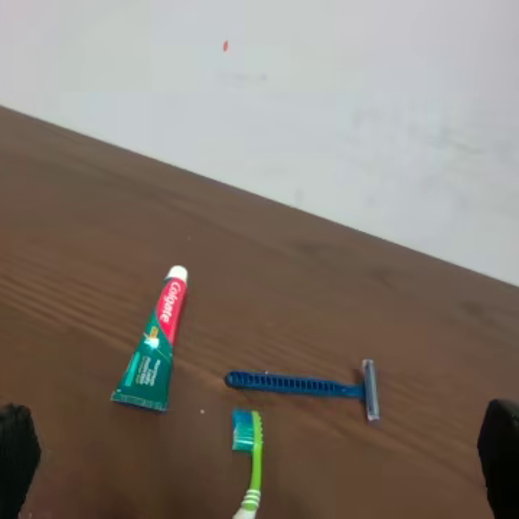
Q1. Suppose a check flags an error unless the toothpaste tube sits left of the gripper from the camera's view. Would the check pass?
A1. Yes

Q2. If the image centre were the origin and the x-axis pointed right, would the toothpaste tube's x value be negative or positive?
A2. Negative

